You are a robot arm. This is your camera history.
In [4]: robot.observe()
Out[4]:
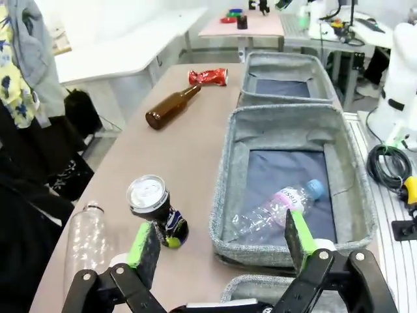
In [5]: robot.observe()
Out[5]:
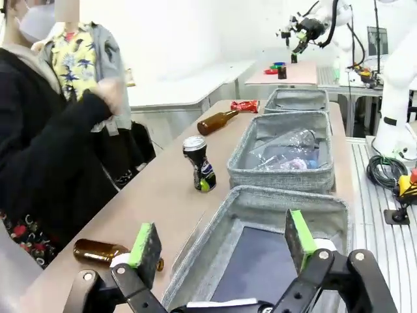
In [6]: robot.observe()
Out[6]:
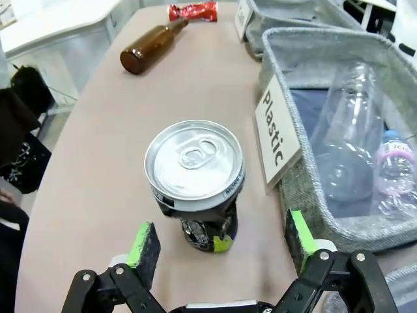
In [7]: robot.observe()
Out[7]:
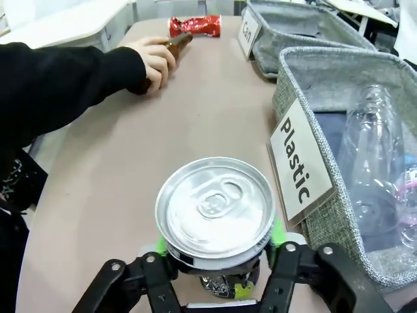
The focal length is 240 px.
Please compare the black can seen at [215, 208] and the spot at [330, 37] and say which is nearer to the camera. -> The black can seen at [215, 208].
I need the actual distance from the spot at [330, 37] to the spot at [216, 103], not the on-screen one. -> 401 mm.
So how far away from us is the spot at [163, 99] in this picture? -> 359 mm.
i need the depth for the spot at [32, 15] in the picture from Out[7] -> 978 mm.
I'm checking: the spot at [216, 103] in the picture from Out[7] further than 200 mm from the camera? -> Yes.
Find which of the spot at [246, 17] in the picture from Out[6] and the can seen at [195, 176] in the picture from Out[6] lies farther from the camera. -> The spot at [246, 17] in the picture from Out[6].
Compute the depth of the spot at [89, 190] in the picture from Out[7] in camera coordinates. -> 258 mm.
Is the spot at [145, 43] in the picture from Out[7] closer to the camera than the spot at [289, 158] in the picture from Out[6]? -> No.
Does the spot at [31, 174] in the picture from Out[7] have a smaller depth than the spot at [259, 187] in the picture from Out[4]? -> No.
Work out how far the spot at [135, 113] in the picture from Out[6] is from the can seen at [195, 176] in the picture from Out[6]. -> 249 mm.
